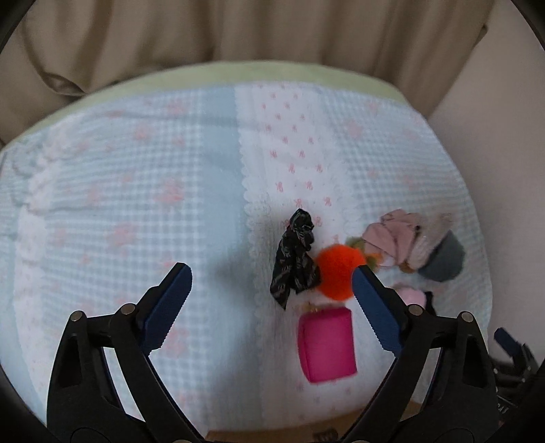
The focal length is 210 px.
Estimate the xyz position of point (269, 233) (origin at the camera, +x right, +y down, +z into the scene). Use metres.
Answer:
(-0.004, 0.032, 0.315)

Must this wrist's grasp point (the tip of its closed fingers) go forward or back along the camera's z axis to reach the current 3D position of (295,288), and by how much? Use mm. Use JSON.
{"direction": "forward", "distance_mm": 133}

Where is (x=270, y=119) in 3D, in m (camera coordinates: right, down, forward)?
(-0.003, -0.190, 0.403)

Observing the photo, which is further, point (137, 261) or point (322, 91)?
point (322, 91)

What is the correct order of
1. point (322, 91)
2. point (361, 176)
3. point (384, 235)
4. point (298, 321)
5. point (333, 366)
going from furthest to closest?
point (322, 91) > point (361, 176) > point (384, 235) > point (298, 321) > point (333, 366)

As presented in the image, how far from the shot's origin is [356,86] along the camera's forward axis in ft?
1.71

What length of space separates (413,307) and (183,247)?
29.6 centimetres

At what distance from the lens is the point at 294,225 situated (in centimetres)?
28.4

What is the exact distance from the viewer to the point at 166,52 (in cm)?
35.7

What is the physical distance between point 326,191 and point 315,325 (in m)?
0.22

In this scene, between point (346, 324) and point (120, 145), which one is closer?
point (346, 324)

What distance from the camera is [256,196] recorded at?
1.101ft

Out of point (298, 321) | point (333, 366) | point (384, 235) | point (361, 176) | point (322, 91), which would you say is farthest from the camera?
point (322, 91)

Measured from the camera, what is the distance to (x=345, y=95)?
0.48 meters

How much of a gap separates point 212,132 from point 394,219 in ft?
1.23

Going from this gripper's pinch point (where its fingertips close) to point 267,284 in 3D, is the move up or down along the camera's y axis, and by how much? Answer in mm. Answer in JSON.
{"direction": "down", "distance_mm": 68}

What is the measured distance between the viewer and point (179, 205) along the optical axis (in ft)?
1.03

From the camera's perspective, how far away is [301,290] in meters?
0.26

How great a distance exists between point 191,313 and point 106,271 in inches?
6.53

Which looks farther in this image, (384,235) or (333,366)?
(384,235)

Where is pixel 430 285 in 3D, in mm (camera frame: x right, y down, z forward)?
(307, 142, 301)

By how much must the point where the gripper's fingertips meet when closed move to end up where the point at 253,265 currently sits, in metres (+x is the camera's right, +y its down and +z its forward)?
(-0.027, 0.043, 0.163)

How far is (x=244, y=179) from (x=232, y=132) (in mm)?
109

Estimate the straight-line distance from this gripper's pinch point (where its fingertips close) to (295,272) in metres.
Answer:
0.14

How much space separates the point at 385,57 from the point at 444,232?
60.7 centimetres

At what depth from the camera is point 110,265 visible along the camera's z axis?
0.26 m

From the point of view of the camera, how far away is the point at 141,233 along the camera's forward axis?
289 mm
